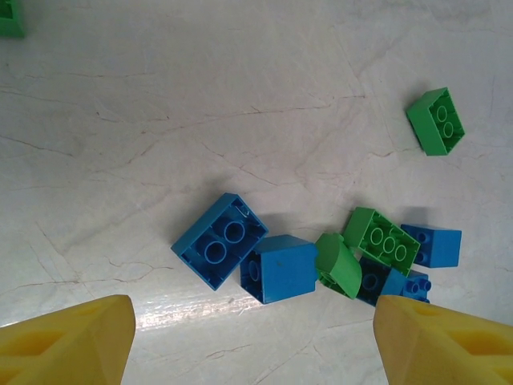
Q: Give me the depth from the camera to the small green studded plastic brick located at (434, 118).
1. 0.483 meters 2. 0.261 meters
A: 2
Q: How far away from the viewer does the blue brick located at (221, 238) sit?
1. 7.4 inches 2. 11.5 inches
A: 1
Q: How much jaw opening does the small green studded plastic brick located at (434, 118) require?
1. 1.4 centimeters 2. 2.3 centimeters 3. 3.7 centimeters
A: 3
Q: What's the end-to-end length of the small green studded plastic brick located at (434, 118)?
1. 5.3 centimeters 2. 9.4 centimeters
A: 1
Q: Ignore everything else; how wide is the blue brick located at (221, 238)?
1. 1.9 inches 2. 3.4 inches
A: 1
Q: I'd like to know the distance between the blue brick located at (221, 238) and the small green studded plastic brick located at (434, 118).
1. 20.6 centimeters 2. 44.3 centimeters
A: 1
